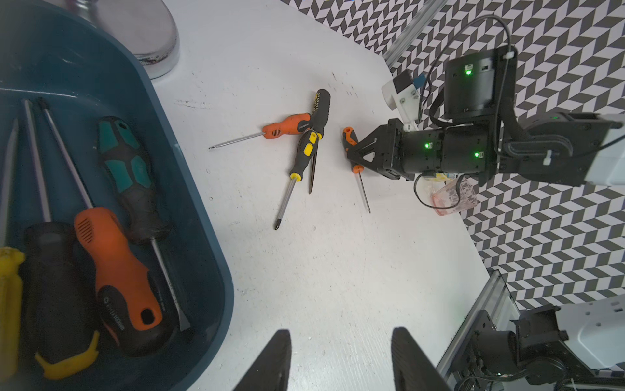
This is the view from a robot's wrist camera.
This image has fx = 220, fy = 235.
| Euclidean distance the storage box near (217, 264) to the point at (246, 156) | 16.3 cm |
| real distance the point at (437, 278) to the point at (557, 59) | 54.9 cm |
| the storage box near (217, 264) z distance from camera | 14.6 cm |
